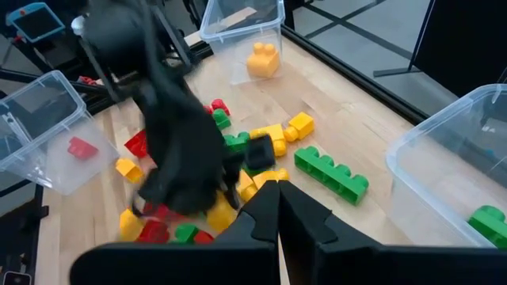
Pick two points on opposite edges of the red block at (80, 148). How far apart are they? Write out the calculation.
Actual size ≈ 5.0 cm
Endpoints: (70, 143), (92, 156)
Size in pixels = √((92 − 70)² + (156 − 143)²) = 26 px
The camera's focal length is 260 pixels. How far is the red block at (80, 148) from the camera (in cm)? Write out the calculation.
Distance from the camera = focal length × actual size ÷ size in pixels = 260 × 5.0 ÷ 26 = 50.0 cm
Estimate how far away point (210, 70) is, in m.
0.728
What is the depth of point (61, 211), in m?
0.529
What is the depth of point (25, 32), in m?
2.095
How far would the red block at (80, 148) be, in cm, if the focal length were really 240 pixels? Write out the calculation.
Distance from the camera = focal length × actual size ÷ size in pixels = 240 × 5.0 ÷ 26 = 46.2 cm
